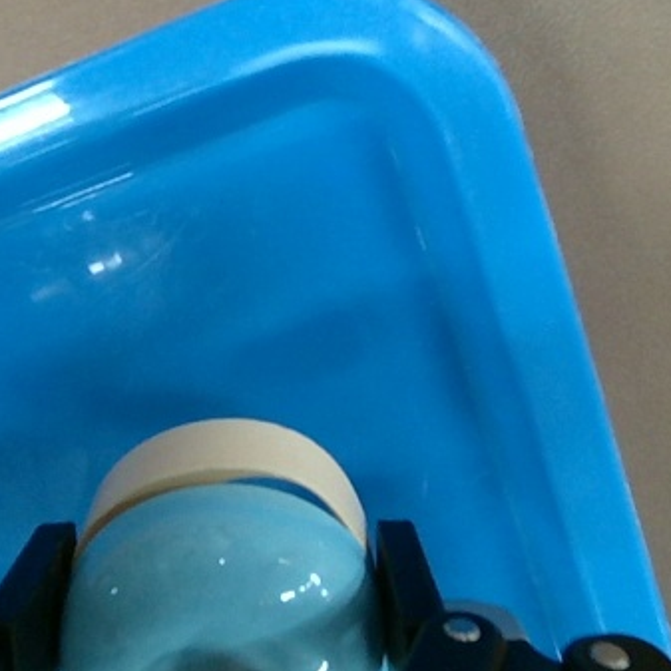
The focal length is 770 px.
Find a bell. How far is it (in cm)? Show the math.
Location: (222, 580)
Edge pixels: (70, 583), (373, 583)
Size in pixels = 373 - 70 = 303 px
Actual size ≈ 5.1 cm
Distance from the camera = focal length * actual size / size in pixels = 770 * 5.1 / 303 = 13.0 cm
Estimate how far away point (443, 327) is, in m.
0.175
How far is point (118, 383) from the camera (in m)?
0.193
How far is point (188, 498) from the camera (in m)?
0.128
